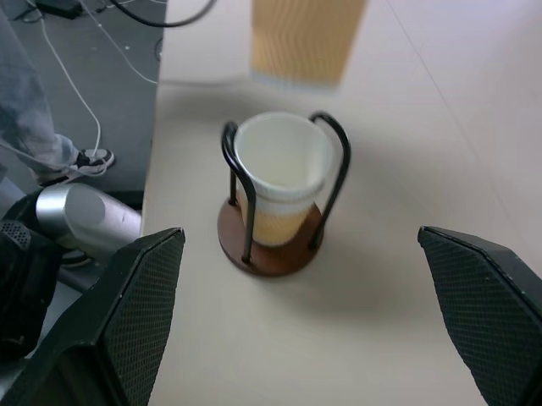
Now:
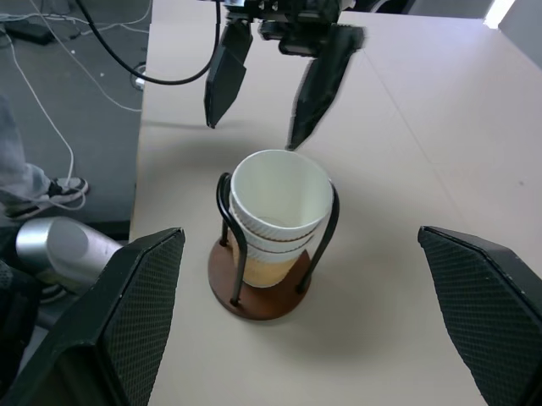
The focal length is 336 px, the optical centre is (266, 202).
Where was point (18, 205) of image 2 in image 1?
[49, 175]
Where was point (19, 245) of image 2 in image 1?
[38, 210]
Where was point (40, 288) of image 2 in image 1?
[60, 252]
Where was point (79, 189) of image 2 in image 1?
[105, 160]
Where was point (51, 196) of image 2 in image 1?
[79, 166]
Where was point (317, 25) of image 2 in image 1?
out of view
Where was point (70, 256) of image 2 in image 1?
[88, 221]
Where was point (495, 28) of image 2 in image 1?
out of view
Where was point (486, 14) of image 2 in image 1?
out of view
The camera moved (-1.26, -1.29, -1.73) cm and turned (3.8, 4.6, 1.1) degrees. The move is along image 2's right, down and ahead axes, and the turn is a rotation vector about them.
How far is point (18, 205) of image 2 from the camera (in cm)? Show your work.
Same point in image 1: (49, 175)
Lens distortion: small
Corrected for the turn = (49, 175) rotated by (-3.8, -4.6, -1.1) degrees = (9, 201)
Disparity in x = 9 - 18 = -9 px, too small to triangulate
Depth by eye ≈ 100.0 cm
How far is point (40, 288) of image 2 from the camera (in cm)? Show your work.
Same point in image 1: (60, 252)
Lens distortion: small
Corrected for the turn = (60, 252) rotated by (-3.8, -4.6, -1.1) degrees = (19, 283)
Disparity in x = 19 - 40 = -21 px
Pixels from centre = 19 - 266 = -247 px
Depth = (focal length · move right - pixels from centre · move ahead) / disparity = (336 · (-1.26) - (-247) · (-1.73)) / (-21) = (-423.36 - 427.31) / (-21) = -850.67 / (-21) = 40.5 cm
